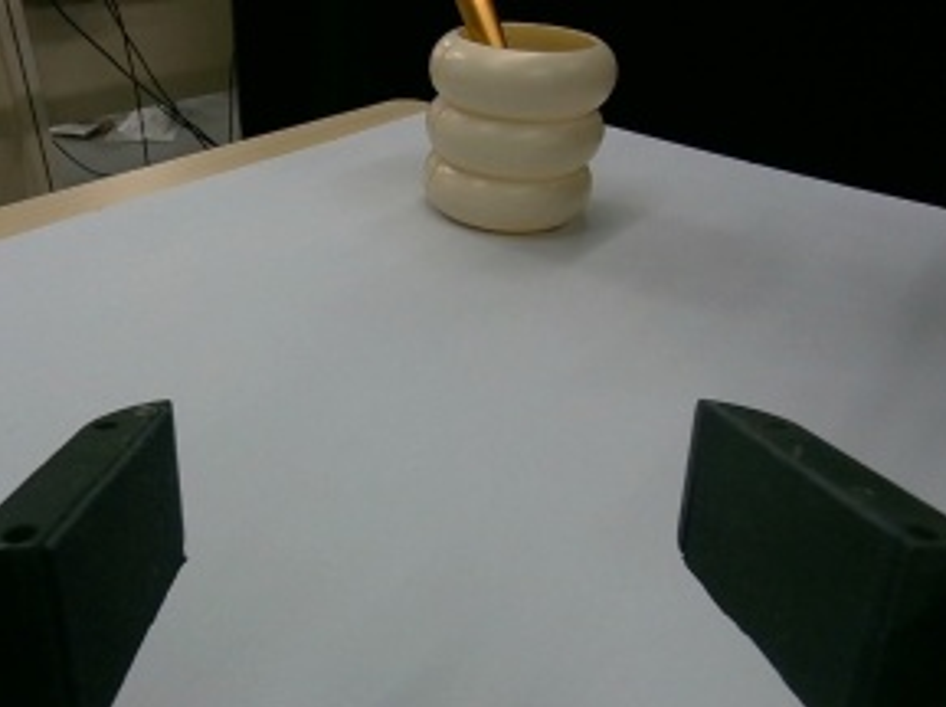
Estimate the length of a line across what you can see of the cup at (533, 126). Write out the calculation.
Physical span ≈ 9.9 cm
Edges: (433, 103), (602, 142)
Span in the image = √((602 − 433)² + (142 − 103)²) = 173 px
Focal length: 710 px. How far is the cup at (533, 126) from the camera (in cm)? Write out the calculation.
Depth = focal length × physical span ÷ span in the image = 710 × 9.9 ÷ 173 = 40.6 cm
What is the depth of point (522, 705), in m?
0.189
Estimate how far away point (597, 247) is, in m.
0.423
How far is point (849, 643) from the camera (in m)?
0.076
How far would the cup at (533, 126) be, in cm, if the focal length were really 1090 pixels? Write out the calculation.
Depth = focal length × physical span ÷ span in the image = 1090 × 9.9 ÷ 173 = 62.4 cm
